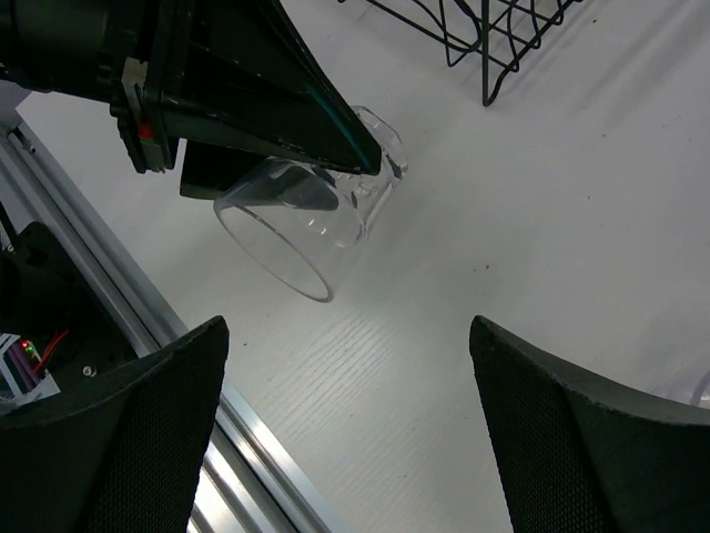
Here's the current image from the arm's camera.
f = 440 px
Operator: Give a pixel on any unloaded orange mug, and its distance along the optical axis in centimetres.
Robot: Not in view.
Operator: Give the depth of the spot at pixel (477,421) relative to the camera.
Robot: 29.8 cm.
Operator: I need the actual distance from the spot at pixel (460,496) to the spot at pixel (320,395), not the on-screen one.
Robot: 12.0 cm.
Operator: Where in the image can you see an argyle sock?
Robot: No argyle sock in view.
